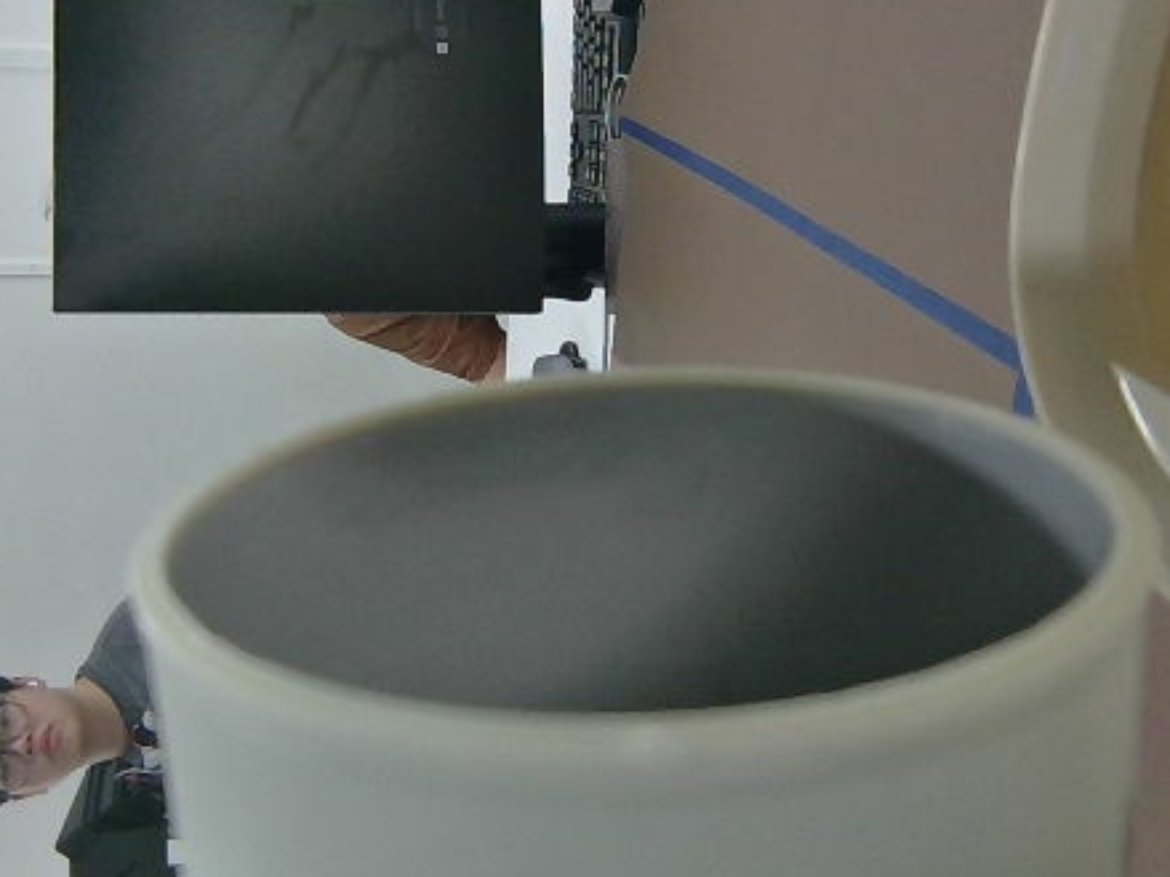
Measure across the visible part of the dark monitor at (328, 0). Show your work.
True size ≈ 31.1 cm
Opposite edges: (57, 0), (537, 0)
Size in the image = 537 - 57 = 480 px
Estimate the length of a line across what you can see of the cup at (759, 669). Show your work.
True size ≈ 8.0 cm
Opposite edges: (153, 669), (1139, 669)
Size in the image = 1139 - 153 = 986 px
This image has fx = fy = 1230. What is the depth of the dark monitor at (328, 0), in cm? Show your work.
Distance = focal length * true size / size in the image = 1230 * 31.1 / 480 = 79.7 cm
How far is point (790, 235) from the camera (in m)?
0.56
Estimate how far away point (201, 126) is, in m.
0.78
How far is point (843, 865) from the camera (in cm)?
7.7
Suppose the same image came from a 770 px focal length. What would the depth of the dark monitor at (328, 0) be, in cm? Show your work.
Distance = focal length * true size / size in the image = 770 * 31.1 / 480 = 49.9 cm
